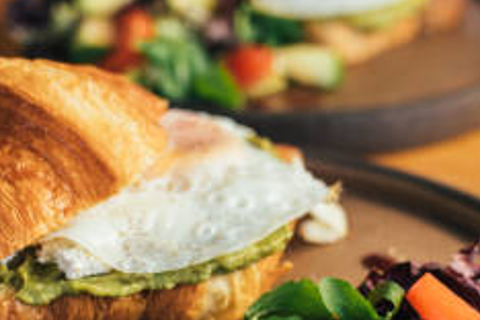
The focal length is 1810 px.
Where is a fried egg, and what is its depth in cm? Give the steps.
Position in the image: (187, 204)
Edge pixels: (42, 259), (300, 161)
Span in pixels = √((300 - 42)² + (259 - 161)²) = 276 px
Actual span ≈ 8.8 cm
Distance from the camera = focal length · actual span / span in pixels = 1810 · 8.8 / 276 = 57.7 cm
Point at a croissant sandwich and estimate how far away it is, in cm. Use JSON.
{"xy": [64, 214], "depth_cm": 55.2}
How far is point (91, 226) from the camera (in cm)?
56.3
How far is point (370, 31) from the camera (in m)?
0.76
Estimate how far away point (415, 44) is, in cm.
76.5
